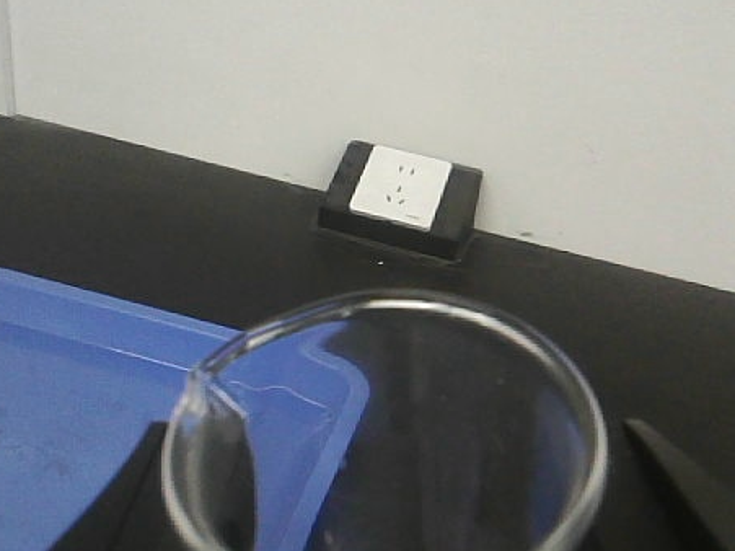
**Question:** Distance of the spot at (35, 20) from the lens?
**Answer:** Approx. 93.4 centimeters.

**Question:** Is the camera closer to the spot at (400, 532) than to the spot at (199, 488)?
**Answer:** No.

**Question:** Is the spot at (352, 224) less than 120 centimeters out from the lens?
**Answer:** Yes.

**Question:** What's the depth to the spot at (4, 101)?
**Answer:** Approx. 98.5 centimeters.

**Question:** Depth to the spot at (502, 325), please.
**Answer:** Approx. 11.9 centimeters.

**Question:** What's the distance from my viewpoint to the spot at (476, 217)?
**Answer:** Approx. 86.9 centimeters.

